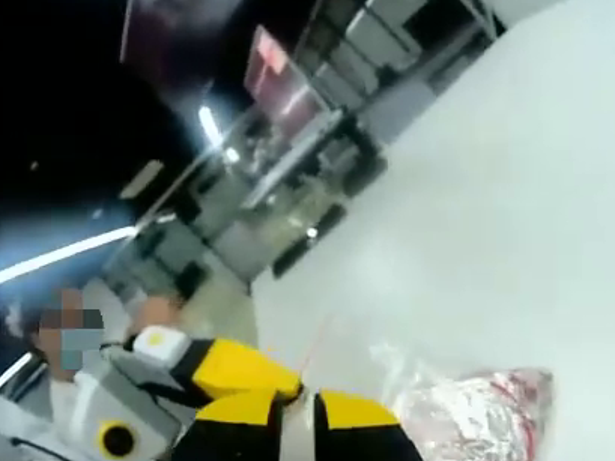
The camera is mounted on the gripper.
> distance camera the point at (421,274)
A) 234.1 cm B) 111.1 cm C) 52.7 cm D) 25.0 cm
D)
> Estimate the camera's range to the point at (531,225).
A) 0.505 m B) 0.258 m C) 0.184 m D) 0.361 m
C)
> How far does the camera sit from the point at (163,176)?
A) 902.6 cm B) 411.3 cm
B)
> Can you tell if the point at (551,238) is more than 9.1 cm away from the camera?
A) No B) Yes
B)
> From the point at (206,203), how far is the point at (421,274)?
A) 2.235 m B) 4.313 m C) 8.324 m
B)
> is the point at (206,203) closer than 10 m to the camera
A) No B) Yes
B)
